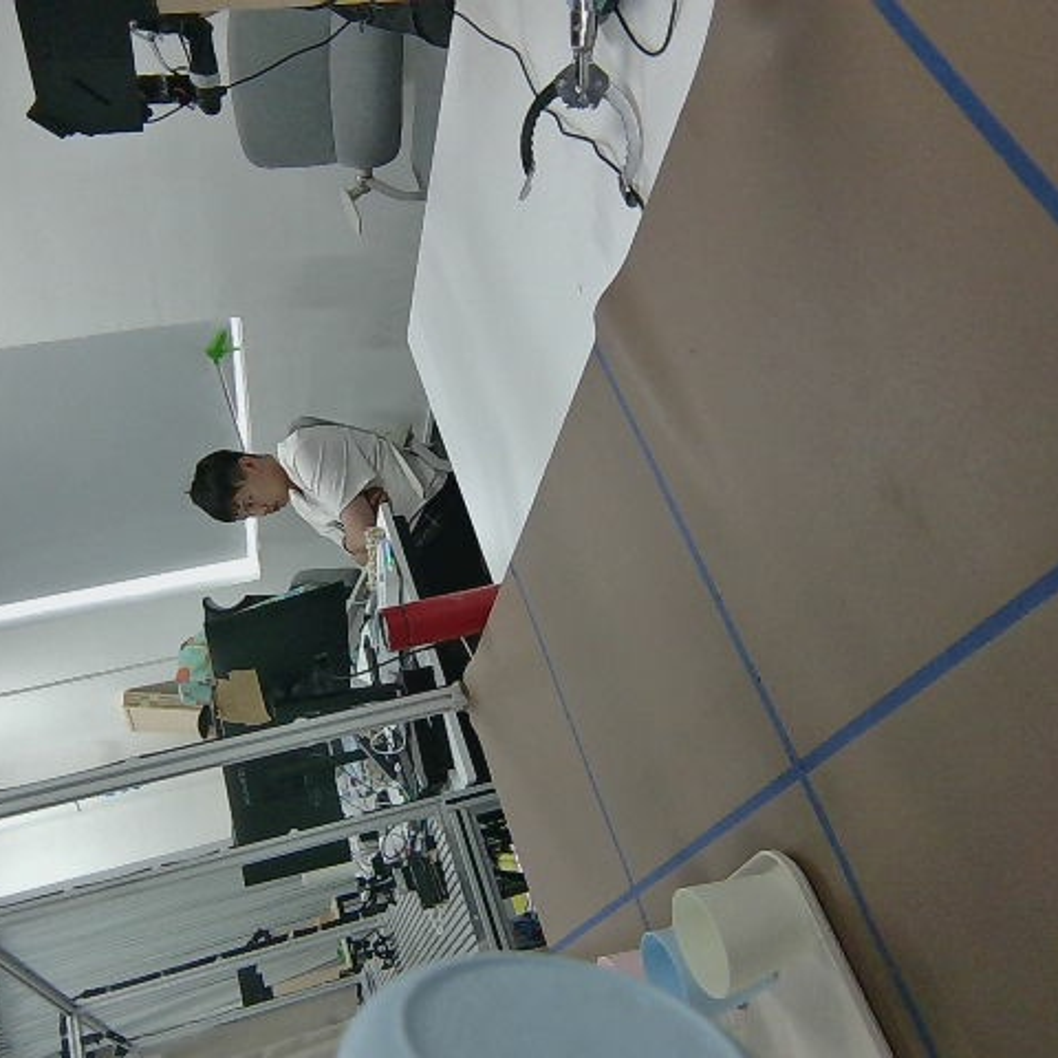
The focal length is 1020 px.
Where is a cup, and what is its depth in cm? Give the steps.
Location: (739, 926)
Edge pixels: (680, 949), (803, 914)
Apparent size = sqrt((803 - 680)^2 + (949 - 914)^2) = 128 px
Real size: about 9.4 cm
Distance from the camera = focal length * real size / apparent size = 1020 * 9.4 / 128 = 74.9 cm
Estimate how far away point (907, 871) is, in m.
0.618
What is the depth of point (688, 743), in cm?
87.2
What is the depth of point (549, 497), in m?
1.066
